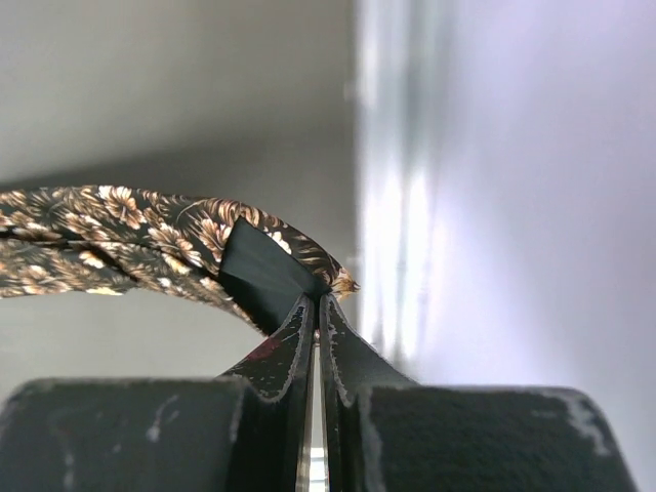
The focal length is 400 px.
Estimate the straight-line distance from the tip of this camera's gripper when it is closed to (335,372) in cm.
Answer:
6.9

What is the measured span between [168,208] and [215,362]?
5.73 inches

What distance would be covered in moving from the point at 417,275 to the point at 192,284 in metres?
0.136

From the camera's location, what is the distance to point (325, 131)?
0.207m

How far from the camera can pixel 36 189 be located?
7.65 inches

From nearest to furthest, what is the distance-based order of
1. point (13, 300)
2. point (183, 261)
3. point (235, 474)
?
point (235, 474) → point (183, 261) → point (13, 300)

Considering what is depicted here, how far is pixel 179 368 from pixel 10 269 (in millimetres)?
119

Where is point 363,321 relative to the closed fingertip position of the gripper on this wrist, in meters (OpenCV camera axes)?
(0.027, 0.028, 0.120)

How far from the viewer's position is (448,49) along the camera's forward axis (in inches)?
7.45

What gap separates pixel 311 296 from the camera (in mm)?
143

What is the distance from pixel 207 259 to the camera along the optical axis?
171 millimetres

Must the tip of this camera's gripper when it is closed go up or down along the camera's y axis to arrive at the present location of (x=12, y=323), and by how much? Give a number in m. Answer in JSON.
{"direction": "down", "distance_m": 0.027}

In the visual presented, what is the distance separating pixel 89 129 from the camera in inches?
7.87

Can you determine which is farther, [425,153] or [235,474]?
[425,153]

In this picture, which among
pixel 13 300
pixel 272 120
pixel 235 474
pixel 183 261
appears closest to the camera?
pixel 235 474

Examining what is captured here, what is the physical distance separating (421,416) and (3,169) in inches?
10.02

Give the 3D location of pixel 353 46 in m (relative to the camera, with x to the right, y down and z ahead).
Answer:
(0.012, -0.096, 0.189)

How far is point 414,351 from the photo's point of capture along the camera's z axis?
27.9 centimetres

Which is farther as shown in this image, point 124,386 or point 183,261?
point 183,261

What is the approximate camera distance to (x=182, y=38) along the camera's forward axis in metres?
0.183

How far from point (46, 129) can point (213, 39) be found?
0.317 feet

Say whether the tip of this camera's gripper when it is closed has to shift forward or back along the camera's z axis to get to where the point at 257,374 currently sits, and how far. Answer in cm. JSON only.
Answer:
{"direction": "back", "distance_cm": 7.0}

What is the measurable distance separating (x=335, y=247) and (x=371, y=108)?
8.2 centimetres

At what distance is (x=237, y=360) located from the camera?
27.9 centimetres

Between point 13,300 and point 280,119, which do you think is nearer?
point 280,119

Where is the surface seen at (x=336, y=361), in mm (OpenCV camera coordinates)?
(2, 24, 86)

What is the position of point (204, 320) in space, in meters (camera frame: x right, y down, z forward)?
(-0.080, 0.046, 0.261)
